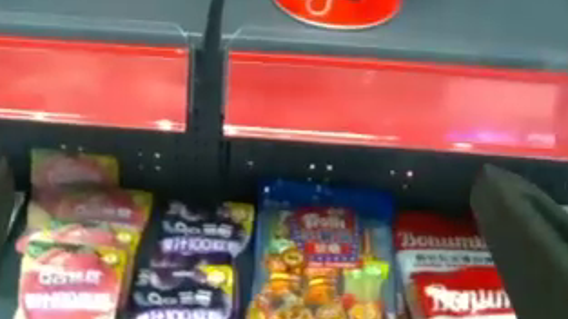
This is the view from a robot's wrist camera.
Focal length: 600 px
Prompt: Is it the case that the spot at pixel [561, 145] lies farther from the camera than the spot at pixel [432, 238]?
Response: no

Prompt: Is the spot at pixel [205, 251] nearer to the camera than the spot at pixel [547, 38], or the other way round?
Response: the spot at pixel [547, 38]

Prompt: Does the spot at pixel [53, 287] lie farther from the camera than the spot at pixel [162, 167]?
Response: no

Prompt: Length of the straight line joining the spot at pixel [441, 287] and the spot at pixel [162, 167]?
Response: about 13.9 inches

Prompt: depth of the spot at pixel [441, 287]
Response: about 25.4 inches

